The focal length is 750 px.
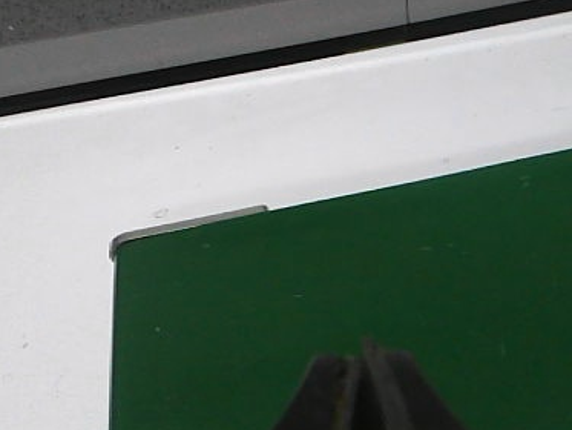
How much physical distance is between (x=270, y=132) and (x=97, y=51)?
5.19 inches

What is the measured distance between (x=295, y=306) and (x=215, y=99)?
0.774 feet

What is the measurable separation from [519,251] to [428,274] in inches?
1.66

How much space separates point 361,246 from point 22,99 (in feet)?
1.05

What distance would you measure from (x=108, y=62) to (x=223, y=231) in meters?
0.22

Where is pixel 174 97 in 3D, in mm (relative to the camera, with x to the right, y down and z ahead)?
(-78, -82, 542)

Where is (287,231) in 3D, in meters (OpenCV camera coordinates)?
(0.001, 0.008, 0.365)

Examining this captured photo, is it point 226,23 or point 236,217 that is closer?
point 236,217

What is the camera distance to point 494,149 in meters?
0.46

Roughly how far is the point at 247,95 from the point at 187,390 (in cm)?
25.9

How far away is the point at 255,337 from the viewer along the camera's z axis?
0.33 m

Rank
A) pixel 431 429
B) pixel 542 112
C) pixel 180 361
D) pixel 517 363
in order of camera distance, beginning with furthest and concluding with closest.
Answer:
pixel 542 112
pixel 180 361
pixel 517 363
pixel 431 429

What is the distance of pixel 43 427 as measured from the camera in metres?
0.40

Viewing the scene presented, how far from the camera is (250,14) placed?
51.4cm

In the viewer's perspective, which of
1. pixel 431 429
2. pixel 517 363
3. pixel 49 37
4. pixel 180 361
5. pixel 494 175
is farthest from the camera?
pixel 49 37

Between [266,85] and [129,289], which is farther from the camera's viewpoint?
[266,85]

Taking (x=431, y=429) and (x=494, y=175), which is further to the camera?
(x=494, y=175)

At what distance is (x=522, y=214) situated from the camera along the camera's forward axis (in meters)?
0.34

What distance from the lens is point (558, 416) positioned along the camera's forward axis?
284 millimetres

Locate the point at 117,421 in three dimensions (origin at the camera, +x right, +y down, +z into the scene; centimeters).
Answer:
(-7.0, 8.6, 32.3)

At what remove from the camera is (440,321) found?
0.32 m

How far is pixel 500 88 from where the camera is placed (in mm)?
492

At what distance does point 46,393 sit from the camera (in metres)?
0.41
